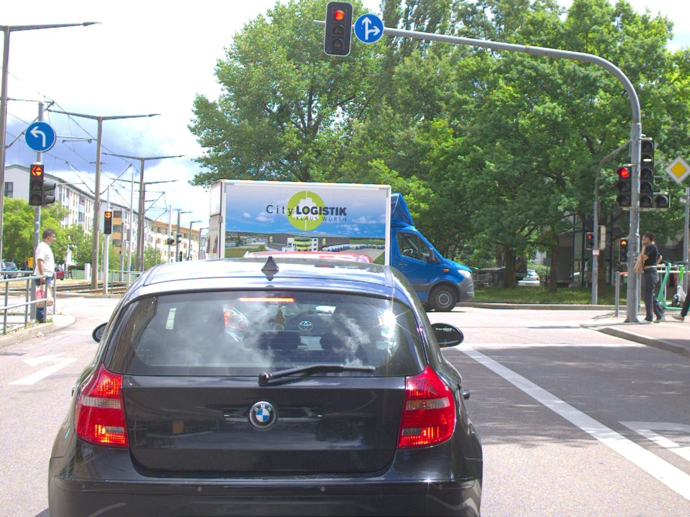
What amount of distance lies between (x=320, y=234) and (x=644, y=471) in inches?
1105

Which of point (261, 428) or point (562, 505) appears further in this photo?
point (562, 505)

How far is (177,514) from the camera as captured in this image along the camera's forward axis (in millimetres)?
5220

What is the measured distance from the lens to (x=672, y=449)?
11179 mm

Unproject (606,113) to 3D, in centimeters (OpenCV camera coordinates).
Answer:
(1009, -554, 5698)

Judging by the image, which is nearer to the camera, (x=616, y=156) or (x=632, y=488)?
(x=632, y=488)

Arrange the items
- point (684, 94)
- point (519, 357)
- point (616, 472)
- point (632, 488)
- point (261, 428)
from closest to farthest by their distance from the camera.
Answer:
1. point (261, 428)
2. point (632, 488)
3. point (616, 472)
4. point (519, 357)
5. point (684, 94)

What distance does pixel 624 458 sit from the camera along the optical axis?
10668mm

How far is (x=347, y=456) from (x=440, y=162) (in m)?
66.8

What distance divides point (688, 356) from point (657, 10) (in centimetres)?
4230

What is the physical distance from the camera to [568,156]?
5619 cm

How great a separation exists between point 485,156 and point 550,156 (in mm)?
4283

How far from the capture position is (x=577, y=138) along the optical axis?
62348 millimetres

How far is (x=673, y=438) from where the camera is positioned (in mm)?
12027

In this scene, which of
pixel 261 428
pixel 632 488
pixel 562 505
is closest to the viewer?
pixel 261 428

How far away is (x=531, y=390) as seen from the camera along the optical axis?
1589 centimetres

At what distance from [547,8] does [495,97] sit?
5.19m

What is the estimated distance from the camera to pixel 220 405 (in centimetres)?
533

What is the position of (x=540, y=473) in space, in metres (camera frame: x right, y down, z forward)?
(1.30, 1.43, 9.86)

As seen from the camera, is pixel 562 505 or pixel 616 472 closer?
pixel 562 505

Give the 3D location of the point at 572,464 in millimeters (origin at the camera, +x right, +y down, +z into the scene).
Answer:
(1594, 1431, 10351)

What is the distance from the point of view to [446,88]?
2708 inches

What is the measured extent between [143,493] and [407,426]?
1.00m
